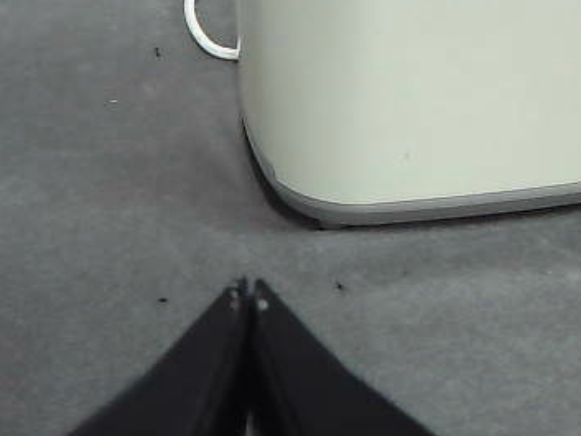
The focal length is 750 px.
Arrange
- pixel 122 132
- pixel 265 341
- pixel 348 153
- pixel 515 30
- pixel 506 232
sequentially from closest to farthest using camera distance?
pixel 265 341, pixel 515 30, pixel 348 153, pixel 506 232, pixel 122 132

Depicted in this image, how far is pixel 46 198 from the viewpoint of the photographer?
366 mm

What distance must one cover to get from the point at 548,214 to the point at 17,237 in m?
0.243

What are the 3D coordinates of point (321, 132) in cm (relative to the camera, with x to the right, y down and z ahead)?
(1.3, -3.5, 30.1)

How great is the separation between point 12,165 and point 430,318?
233 millimetres

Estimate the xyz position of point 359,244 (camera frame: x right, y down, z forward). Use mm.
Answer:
(30, 11, 333)

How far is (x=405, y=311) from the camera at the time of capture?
30.1cm

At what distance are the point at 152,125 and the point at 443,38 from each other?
0.198 metres

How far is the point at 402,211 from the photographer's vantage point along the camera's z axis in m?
0.327

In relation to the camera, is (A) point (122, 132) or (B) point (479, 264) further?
(A) point (122, 132)

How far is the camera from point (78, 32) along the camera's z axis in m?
0.527

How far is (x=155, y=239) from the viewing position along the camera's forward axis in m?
0.340

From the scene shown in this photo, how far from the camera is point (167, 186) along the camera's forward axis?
0.371 metres

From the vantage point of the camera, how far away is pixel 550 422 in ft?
0.856

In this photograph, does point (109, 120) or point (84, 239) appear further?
point (109, 120)

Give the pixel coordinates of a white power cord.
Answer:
(190, 10)

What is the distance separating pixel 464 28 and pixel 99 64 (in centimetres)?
28.6

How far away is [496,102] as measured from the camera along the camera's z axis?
29.7cm
